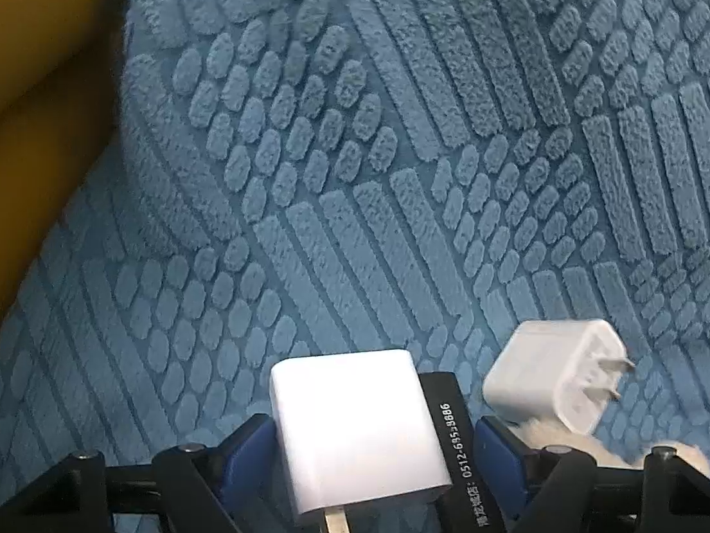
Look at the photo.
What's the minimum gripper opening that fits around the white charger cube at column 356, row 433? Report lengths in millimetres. 47
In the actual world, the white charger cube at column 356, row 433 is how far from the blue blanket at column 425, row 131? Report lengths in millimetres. 91
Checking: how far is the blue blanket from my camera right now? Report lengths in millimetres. 134
